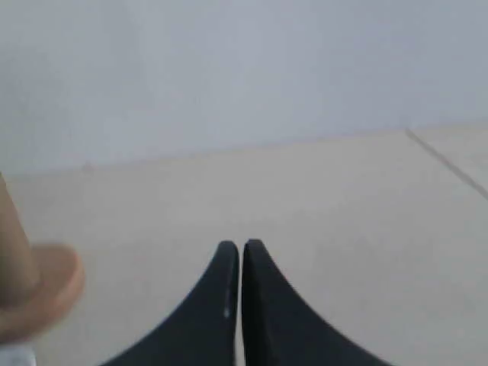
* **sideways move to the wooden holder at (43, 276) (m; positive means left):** 0.21
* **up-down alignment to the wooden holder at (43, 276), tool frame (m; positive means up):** -0.17
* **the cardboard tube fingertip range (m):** 0.33
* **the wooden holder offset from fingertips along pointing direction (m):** 0.23
